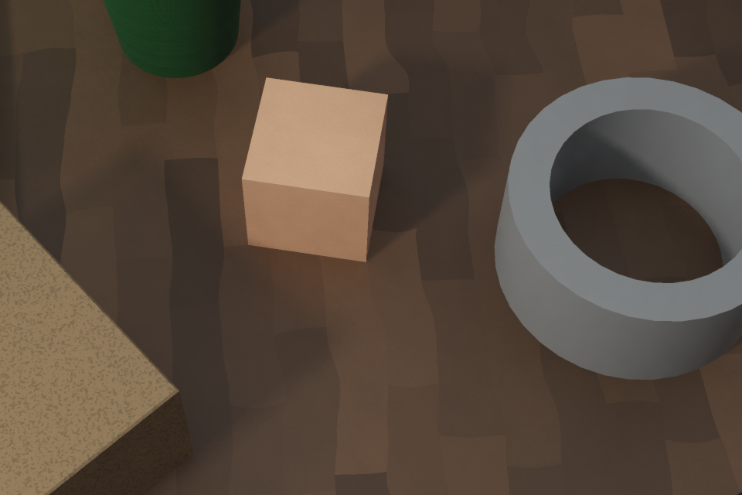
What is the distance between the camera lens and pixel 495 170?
55.9cm

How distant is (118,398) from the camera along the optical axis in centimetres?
44.2

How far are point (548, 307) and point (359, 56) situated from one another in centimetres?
15.5

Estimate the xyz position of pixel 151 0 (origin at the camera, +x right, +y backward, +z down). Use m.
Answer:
(-0.086, -0.527, -0.096)

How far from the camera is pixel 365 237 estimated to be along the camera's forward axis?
51.9 cm

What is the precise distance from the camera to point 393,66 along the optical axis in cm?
58.5

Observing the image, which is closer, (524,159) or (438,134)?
(524,159)

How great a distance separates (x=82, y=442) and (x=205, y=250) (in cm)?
12.2

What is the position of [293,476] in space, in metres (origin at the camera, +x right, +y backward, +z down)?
(-0.028, -0.490, 0.083)

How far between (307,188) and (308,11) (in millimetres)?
133

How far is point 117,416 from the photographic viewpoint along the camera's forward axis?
439 mm

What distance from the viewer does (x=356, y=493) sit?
487 mm

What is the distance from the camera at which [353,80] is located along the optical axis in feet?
1.906

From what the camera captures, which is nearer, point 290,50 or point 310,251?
point 310,251

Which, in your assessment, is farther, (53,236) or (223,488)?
(53,236)

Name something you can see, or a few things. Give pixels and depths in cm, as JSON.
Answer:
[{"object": "block", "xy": [314, 168], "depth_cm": 50.0}]

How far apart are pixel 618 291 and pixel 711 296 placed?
33mm

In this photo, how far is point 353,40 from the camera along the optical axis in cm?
59.2
